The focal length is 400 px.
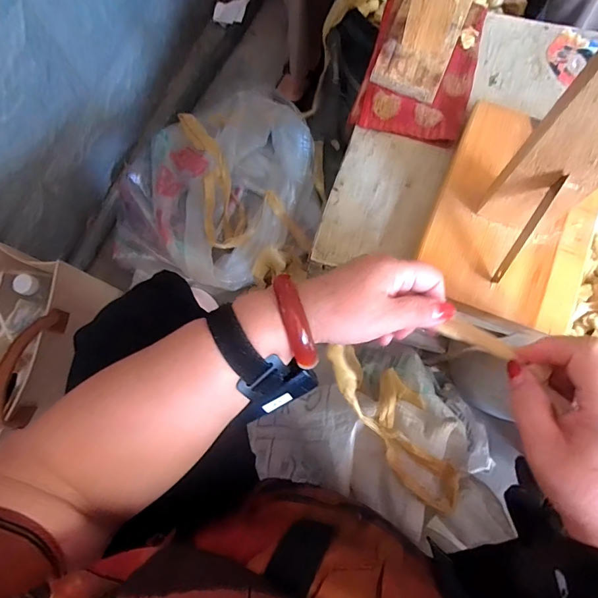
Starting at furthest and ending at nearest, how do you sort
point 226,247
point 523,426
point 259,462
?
point 226,247 > point 259,462 > point 523,426

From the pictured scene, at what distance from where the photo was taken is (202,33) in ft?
3.321

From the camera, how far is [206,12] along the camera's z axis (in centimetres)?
101.1

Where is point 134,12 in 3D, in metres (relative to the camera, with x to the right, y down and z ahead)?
(-0.329, -0.574, 0.796)

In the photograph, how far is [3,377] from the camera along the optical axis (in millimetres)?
447

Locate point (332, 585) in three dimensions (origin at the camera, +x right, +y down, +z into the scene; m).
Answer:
(0.023, 0.193, 0.268)

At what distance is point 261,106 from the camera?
887mm

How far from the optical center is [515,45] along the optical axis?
1.490ft

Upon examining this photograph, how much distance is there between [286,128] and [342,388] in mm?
627

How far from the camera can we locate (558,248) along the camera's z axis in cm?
35.6

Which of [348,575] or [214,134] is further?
[214,134]

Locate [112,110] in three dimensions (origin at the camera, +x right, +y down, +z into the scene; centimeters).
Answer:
(-39.0, -39.4, 83.1)

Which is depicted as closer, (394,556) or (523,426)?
(523,426)

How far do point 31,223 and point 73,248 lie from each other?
0.391 ft

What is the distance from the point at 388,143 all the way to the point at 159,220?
518mm

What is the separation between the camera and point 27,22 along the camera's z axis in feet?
2.011

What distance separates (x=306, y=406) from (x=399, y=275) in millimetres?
346

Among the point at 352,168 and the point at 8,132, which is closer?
the point at 352,168

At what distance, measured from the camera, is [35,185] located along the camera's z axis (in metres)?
0.724

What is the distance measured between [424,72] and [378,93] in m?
0.052

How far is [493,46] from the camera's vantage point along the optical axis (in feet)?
1.487

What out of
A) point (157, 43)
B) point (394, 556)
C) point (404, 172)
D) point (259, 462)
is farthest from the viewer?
point (157, 43)

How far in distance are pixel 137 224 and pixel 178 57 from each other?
1.497 ft
